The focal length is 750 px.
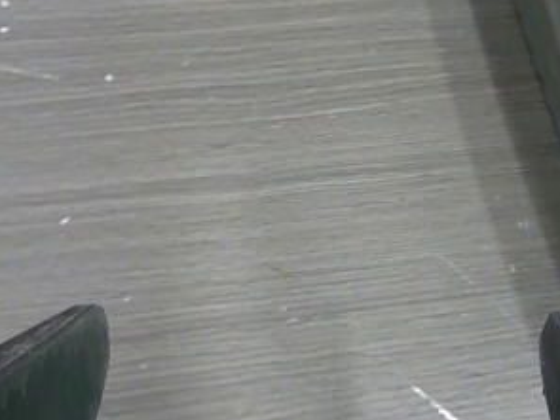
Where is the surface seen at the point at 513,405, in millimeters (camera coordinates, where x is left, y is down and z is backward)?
(-102, 86, -315)

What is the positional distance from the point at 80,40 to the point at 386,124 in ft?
0.49

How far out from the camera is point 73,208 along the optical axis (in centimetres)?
33.5

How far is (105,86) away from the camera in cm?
35.6

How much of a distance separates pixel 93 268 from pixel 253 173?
0.270 ft

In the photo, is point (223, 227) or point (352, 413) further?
point (223, 227)

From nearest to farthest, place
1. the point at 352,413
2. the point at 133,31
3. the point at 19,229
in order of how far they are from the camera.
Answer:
the point at 352,413 < the point at 19,229 < the point at 133,31

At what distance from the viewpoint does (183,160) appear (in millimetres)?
345

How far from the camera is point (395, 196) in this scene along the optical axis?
1.132ft

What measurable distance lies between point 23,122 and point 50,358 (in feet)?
0.81

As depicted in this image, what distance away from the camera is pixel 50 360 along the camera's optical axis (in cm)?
12.1

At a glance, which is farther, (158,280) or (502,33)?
(502,33)

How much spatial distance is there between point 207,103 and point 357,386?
0.15m

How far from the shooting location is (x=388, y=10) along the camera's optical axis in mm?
379

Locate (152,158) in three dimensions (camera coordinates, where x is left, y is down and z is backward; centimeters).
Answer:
(5.7, -2.3, -34.5)

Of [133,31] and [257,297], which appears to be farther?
[133,31]

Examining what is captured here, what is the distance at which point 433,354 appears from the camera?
32.1cm

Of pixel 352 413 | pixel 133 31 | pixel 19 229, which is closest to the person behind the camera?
pixel 352 413

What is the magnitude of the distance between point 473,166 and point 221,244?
12.6cm

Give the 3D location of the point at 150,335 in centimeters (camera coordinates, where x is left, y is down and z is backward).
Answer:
(5.4, 5.3, -31.8)

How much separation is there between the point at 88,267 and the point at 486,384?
0.594 ft

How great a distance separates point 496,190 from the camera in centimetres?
34.9

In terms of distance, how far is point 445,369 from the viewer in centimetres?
31.9
